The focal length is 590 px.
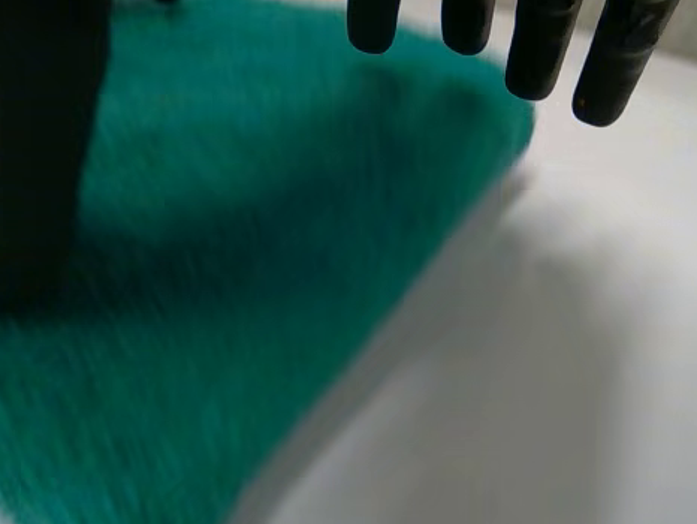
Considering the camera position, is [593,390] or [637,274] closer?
[593,390]

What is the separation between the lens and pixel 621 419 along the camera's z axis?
0.20 metres

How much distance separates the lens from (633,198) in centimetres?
32.5

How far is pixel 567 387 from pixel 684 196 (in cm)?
18.5

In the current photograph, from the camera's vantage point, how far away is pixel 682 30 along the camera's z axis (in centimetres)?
53.1

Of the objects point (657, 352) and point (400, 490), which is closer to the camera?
point (400, 490)

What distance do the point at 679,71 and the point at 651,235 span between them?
29.4 centimetres

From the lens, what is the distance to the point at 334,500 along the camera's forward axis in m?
0.17

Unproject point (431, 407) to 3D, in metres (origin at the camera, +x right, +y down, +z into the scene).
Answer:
(0.028, 0.048, 0.196)

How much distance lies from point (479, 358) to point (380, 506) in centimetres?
7.2

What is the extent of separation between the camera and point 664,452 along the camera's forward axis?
191 millimetres

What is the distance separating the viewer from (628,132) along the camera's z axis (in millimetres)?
393

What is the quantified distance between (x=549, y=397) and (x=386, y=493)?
0.07 metres

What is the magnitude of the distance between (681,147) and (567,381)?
251mm

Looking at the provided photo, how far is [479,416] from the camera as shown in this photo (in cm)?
19.5

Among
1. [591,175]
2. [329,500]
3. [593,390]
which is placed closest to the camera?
[329,500]

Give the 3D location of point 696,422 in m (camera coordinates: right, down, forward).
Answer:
(0.119, 0.055, 0.200)

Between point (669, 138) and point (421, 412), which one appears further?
point (669, 138)

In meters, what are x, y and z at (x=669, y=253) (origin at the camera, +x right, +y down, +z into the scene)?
(0.157, -0.004, 0.286)

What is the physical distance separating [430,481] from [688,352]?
129 mm

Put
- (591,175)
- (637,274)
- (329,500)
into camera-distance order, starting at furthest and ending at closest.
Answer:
(591,175), (637,274), (329,500)

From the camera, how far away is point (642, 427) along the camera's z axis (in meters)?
0.20

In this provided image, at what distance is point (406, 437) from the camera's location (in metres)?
0.18
